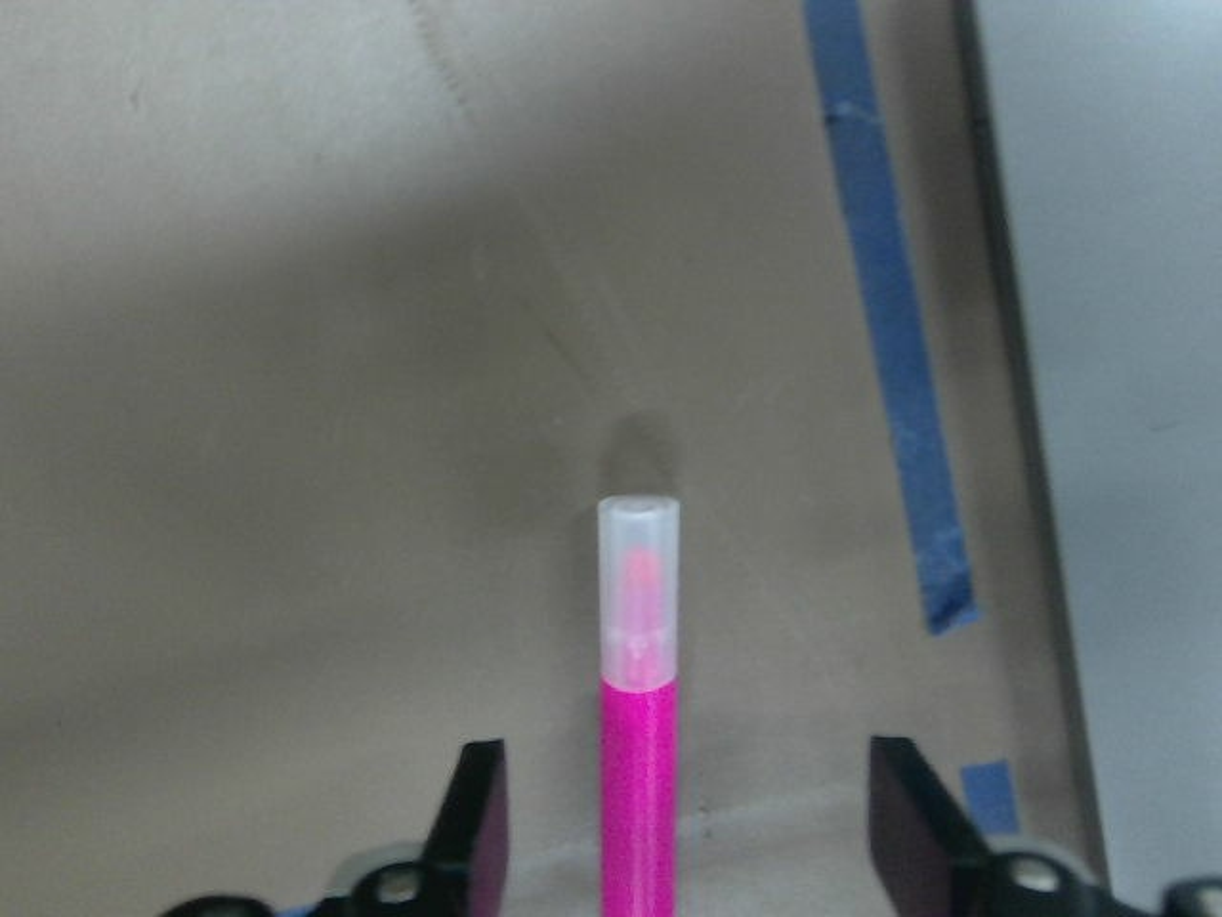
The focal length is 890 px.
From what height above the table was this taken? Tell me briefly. The camera is at 180 mm.
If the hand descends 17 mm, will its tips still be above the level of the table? Yes.
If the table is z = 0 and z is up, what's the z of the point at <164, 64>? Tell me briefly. Its height is 0 mm.
